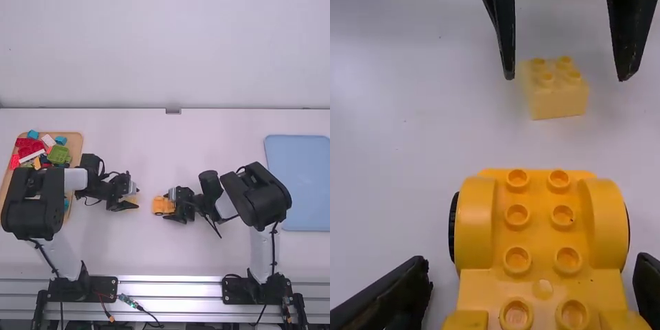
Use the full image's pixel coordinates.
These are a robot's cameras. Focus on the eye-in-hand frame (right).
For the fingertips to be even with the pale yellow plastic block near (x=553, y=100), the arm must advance 93 millimeters.
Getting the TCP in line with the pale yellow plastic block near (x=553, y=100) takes 13 millimeters to the right and 37 millimeters up.
